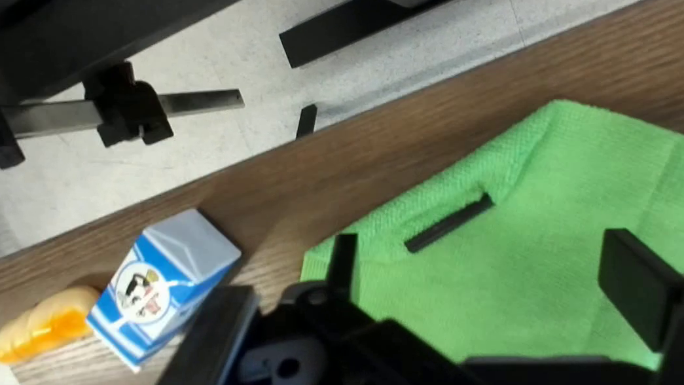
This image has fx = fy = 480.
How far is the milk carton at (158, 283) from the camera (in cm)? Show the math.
Actual size: about 8.9 cm
Edges: (106, 344), (210, 224)
Size in pixels = sqrt((210 - 106)^2 + (344 - 224)^2) = 159 px
Depth = focal length * actual size / size in pixels = 480 * 8.9 / 159 = 26.9 cm
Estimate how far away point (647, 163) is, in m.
0.210
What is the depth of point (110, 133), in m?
0.320
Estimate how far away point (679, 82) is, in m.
0.201
